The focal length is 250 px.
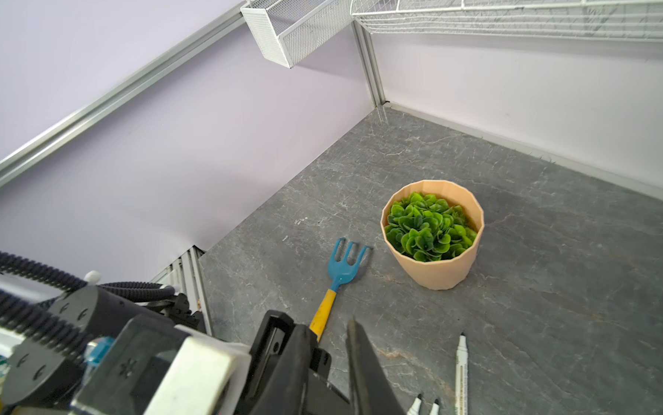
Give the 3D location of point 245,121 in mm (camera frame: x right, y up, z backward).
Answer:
(-222, 211, -634)

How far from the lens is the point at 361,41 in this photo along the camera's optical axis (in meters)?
0.697

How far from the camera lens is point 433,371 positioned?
362 millimetres

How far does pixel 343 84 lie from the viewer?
738mm

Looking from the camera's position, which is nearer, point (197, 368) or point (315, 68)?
point (197, 368)

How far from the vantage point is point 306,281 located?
1.712ft

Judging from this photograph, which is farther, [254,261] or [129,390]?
[254,261]

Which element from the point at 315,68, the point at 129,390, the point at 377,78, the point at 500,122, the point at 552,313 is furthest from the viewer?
the point at 377,78

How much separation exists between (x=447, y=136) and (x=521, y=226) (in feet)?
0.876

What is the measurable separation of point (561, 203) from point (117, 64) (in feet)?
2.726

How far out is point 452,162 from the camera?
0.554 meters

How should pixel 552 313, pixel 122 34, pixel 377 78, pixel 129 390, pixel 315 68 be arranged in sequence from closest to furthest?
1. pixel 129 390
2. pixel 552 313
3. pixel 122 34
4. pixel 315 68
5. pixel 377 78

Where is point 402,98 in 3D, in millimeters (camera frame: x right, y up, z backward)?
(217, 315, -754)

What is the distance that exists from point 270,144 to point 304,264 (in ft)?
1.109

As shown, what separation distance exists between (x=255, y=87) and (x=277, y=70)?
0.226 feet

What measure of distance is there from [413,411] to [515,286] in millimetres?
222

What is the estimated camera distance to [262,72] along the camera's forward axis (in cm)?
60.5

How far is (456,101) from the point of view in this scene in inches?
23.61

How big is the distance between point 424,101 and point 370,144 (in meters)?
0.186

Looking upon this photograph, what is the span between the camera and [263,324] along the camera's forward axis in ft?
0.573

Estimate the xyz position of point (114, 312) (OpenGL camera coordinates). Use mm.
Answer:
(-128, -58, -148)

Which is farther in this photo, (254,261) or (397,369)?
(254,261)

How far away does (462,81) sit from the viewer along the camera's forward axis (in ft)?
1.826
